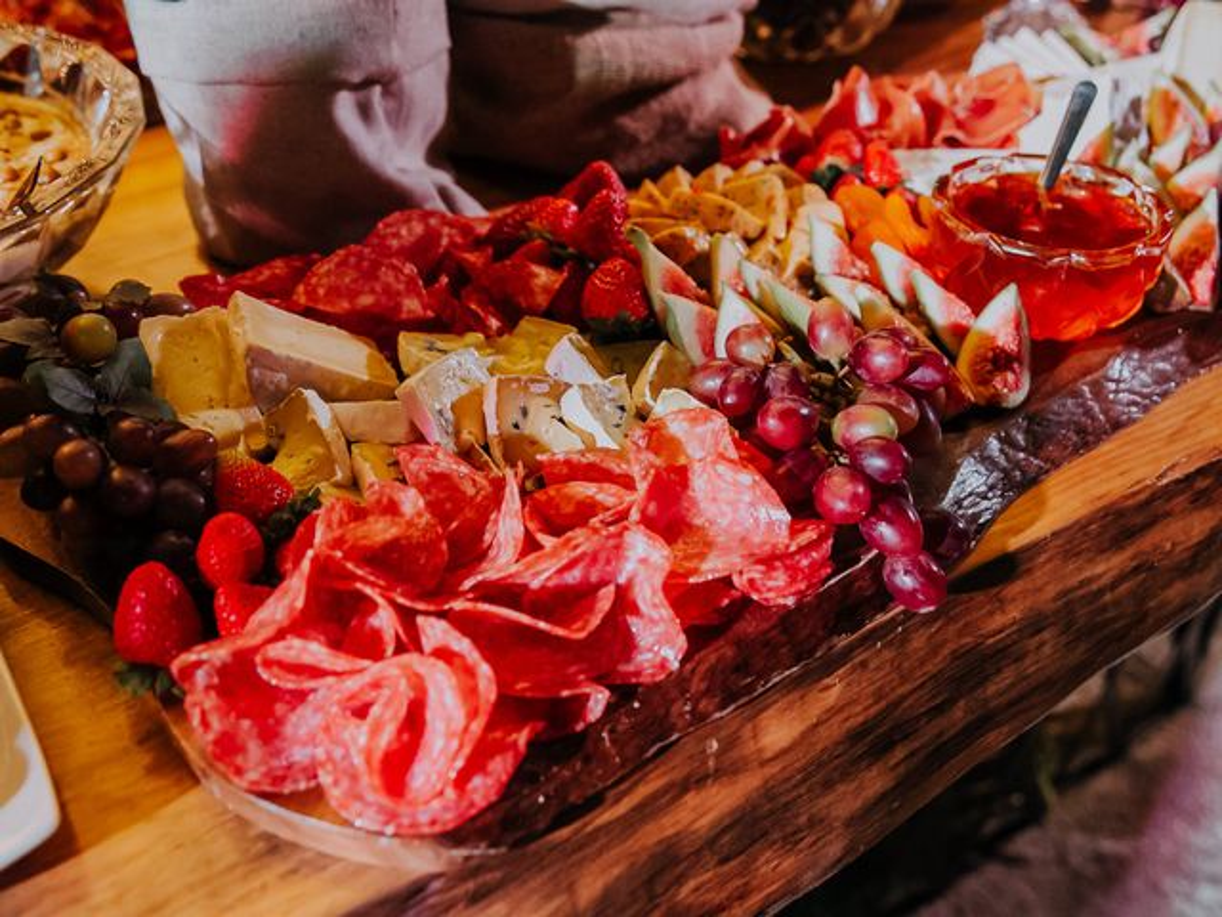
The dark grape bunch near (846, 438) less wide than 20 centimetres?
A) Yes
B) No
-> A)
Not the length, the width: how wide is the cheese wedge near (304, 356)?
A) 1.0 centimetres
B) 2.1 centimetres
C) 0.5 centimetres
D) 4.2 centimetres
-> D)
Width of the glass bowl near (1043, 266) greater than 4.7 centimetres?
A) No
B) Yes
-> B)
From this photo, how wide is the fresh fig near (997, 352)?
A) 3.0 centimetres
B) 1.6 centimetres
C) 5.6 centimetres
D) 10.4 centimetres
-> A)
